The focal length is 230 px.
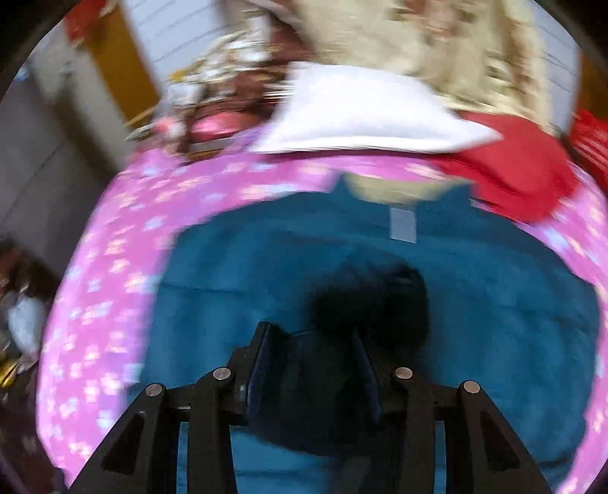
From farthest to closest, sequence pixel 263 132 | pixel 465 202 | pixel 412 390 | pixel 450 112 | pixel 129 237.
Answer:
pixel 263 132, pixel 129 237, pixel 450 112, pixel 465 202, pixel 412 390

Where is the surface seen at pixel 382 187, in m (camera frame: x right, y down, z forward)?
(0.103, -0.110, 0.290)

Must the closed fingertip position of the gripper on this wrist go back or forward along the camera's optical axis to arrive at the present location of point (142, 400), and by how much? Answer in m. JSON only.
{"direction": "back", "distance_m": 0.075}

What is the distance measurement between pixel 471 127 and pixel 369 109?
0.616 ft

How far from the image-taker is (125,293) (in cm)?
31.1

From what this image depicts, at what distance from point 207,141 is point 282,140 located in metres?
0.32

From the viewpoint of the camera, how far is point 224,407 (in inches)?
2.46

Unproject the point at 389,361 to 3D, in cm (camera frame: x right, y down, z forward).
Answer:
(3.1, 3.5, 8.0)

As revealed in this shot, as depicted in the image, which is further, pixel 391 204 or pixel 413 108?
pixel 413 108

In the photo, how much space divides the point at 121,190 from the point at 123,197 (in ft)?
0.19

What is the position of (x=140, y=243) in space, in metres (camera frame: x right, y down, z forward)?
(-0.322, -0.051, 0.370)

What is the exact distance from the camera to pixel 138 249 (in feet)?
1.19

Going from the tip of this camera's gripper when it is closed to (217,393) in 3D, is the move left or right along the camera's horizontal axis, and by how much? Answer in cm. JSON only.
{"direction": "left", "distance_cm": 3.0}

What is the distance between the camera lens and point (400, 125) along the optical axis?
1.049 ft

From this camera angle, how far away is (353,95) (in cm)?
35.1

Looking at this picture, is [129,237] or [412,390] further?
[129,237]

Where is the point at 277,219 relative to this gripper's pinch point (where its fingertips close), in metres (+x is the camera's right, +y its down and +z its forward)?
(-0.034, -0.093, 0.133)

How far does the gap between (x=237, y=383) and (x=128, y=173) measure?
78.0 cm

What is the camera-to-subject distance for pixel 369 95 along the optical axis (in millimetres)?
343

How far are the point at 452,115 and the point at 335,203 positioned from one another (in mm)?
319

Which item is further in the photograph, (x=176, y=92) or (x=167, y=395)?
(x=176, y=92)

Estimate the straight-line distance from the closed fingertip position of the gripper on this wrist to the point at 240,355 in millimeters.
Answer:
51

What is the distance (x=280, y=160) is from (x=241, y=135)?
220mm

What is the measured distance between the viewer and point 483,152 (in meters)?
0.26

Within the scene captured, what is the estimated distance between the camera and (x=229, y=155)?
0.47m

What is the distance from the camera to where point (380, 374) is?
0.07 metres

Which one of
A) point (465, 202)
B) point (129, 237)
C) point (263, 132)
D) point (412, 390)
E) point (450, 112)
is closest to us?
point (412, 390)
